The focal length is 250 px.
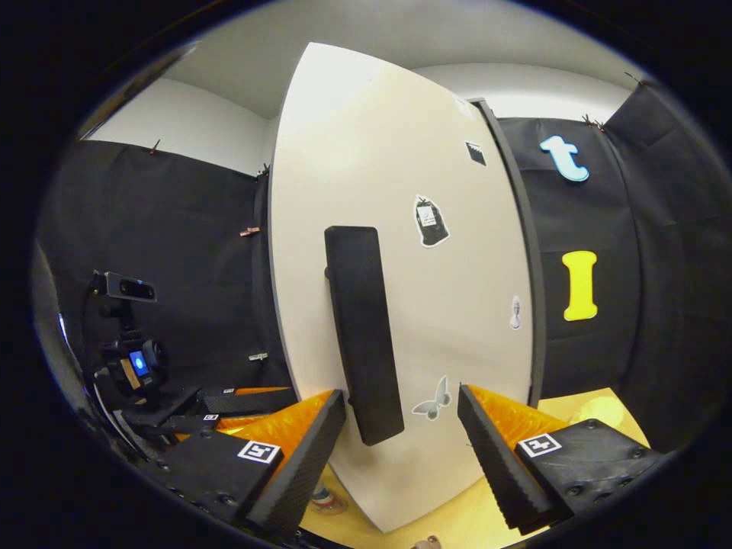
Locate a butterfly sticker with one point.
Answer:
[432,412]

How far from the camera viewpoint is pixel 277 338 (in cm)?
101.2

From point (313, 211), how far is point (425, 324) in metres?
0.119

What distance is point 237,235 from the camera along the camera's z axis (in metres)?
1.061

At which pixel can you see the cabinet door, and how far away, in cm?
(376, 152), 17.0 cm

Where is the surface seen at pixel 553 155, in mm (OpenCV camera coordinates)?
(783, -597, 697)

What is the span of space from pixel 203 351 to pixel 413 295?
3.365 ft

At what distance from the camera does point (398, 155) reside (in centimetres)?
18.3

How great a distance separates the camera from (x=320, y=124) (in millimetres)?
146

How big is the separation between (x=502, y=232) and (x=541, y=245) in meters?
0.673

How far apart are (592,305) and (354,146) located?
1.012 metres

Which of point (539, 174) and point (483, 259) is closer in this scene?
point (483, 259)

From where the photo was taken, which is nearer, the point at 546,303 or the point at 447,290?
the point at 447,290

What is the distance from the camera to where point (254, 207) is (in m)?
1.181

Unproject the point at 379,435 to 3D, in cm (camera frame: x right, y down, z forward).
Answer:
(0.5, 11.8, 12.7)

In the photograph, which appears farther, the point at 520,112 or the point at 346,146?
the point at 520,112

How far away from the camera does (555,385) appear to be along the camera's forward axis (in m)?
0.659

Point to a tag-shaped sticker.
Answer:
(431, 221)

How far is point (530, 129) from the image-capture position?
2.426 feet

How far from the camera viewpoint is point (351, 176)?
0.507 ft
